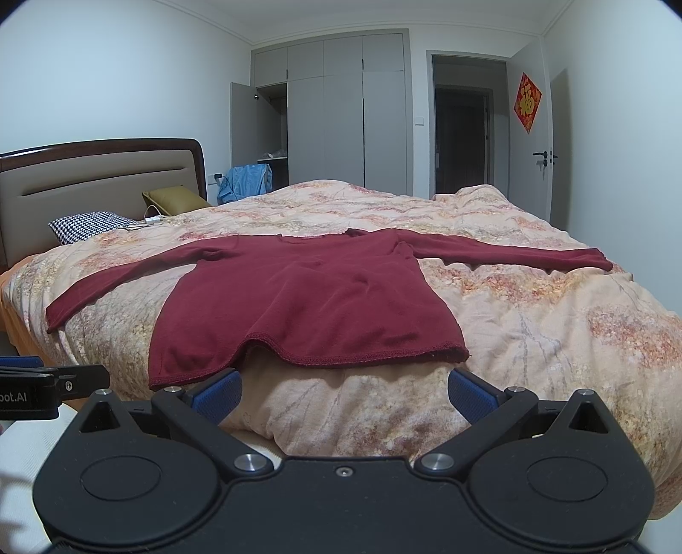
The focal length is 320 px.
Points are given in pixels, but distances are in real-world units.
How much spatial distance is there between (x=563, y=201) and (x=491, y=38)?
1.772m

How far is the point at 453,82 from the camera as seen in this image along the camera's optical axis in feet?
10.732

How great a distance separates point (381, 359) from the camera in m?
0.284

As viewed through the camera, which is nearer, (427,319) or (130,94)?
(427,319)

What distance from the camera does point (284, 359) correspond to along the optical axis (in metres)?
0.283

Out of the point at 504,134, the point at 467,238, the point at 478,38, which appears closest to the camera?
the point at 467,238

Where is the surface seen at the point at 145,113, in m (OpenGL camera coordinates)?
(-1.509, 1.355, -1.764)

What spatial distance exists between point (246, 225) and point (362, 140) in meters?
2.405

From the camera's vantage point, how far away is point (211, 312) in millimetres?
365

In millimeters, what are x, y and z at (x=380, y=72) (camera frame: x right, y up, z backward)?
(342, 2172, -2564)

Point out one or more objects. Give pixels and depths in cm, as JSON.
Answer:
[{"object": "brown headboard", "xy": [98, 179], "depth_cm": 133.6}]

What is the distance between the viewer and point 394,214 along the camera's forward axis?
110.3 centimetres

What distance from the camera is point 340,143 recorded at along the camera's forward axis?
2.926 m

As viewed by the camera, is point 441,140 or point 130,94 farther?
point 441,140

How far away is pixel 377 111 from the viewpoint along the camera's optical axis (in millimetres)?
2732

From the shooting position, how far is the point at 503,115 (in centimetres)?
331.9

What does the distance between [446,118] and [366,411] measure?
14.994ft

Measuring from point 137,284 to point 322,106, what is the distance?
3.021 m
